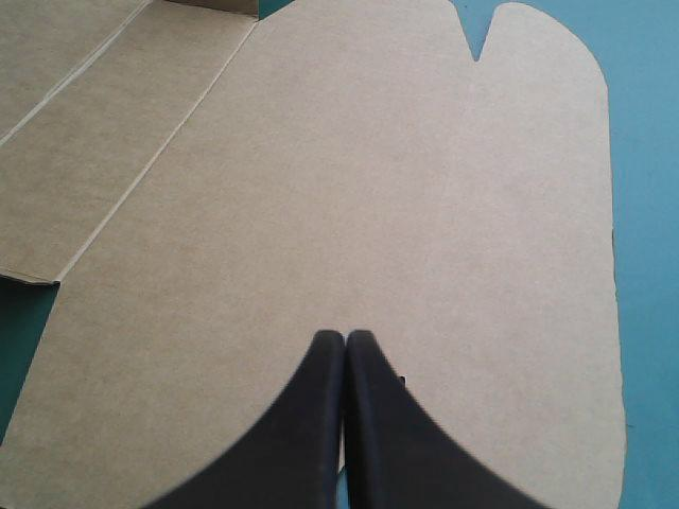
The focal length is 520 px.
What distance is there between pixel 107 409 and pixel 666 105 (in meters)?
0.416

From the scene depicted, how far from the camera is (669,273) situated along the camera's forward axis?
29.5cm

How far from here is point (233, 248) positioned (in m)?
0.287

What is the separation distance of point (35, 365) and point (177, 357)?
0.206 feet

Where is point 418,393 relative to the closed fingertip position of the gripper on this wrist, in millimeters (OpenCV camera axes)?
(36, 44, 121)

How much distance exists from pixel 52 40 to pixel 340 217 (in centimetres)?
26.8

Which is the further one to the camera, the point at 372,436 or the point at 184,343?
the point at 184,343

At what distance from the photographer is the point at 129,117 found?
13.75 inches

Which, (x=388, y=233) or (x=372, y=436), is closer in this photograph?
(x=372, y=436)

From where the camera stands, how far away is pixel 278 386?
0.240 meters

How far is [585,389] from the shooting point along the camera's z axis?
0.818 feet

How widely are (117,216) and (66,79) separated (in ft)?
0.454

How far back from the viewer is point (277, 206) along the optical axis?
308 millimetres

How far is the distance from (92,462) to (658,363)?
26.3cm

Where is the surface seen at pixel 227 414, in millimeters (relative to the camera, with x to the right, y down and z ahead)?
(-49, 81, 232)

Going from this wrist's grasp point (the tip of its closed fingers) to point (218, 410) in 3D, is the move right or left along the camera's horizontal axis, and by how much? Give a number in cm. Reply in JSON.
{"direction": "left", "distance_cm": 5.4}

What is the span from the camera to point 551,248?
30.1 cm

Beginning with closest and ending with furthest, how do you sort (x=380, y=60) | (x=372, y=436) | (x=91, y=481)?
(x=372, y=436), (x=91, y=481), (x=380, y=60)

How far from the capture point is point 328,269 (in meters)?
0.282

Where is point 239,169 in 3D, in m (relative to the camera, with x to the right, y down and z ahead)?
(-0.061, -0.038, 0.326)

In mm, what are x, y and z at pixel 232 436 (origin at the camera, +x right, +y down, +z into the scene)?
(-45, 88, 226)

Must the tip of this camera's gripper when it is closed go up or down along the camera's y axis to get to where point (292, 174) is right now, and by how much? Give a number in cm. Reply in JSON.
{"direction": "up", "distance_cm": 6.7}

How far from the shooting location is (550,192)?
330mm

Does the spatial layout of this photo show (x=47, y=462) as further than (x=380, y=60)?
No

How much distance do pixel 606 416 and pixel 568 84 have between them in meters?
0.260

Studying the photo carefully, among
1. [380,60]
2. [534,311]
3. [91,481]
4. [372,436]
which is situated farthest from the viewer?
[380,60]

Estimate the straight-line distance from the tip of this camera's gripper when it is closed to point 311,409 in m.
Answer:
0.039
